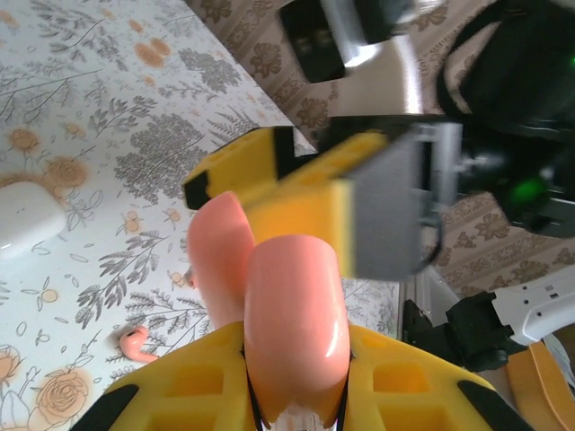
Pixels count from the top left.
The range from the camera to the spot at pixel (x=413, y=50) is 61.0 cm.
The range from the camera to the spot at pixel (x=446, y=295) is 76.9 cm.
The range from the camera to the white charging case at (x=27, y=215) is 23.2 cm.
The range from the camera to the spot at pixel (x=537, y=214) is 22.0 cm.
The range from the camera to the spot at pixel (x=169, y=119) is 42.1 cm.
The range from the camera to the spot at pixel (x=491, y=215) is 71.6 cm.
